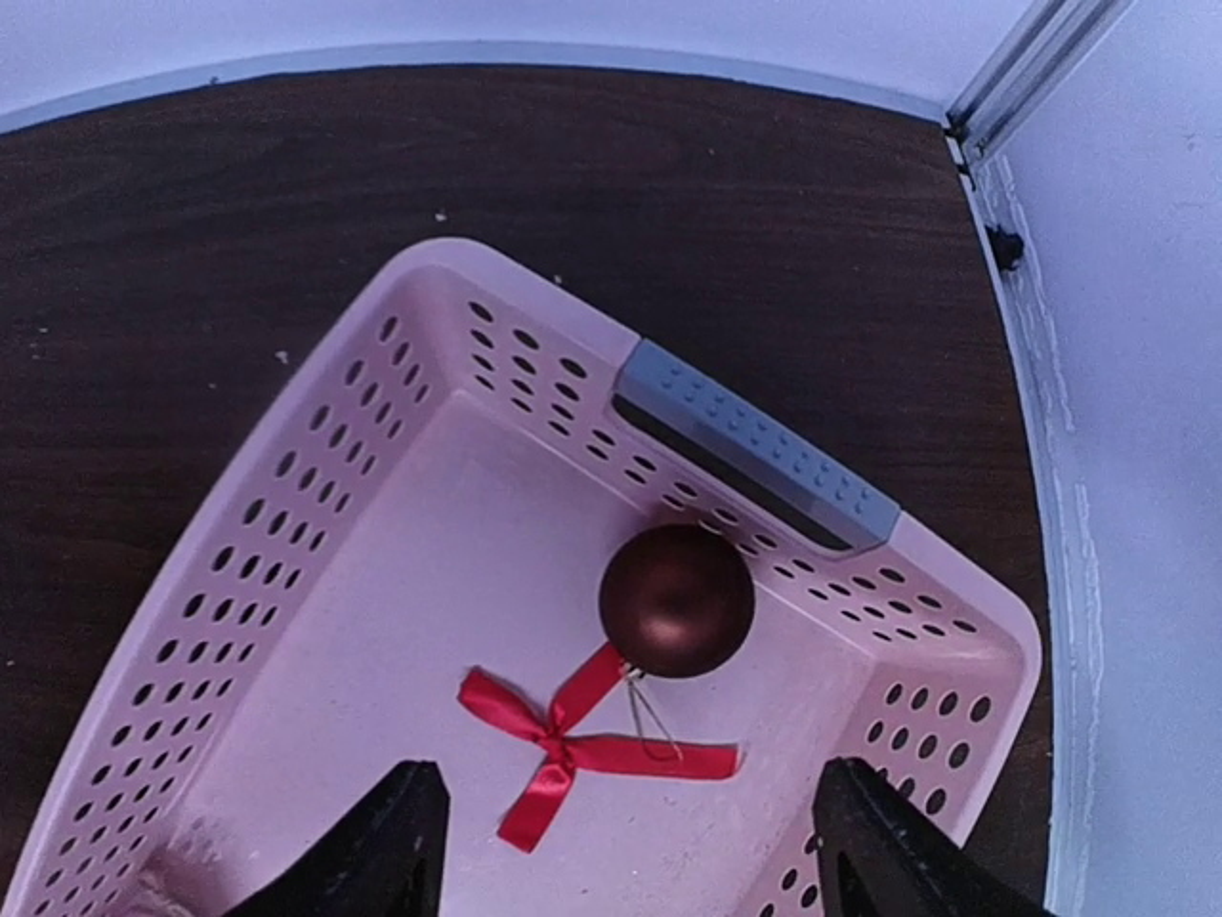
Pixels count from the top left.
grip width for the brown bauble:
5 cm
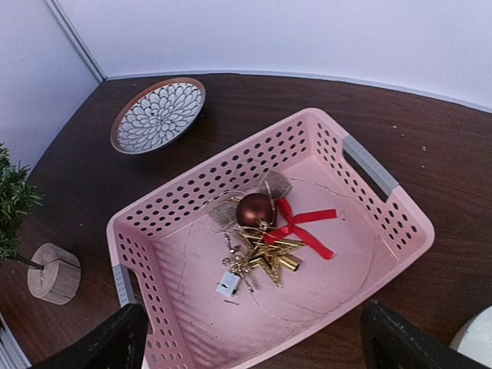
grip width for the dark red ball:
4 cm
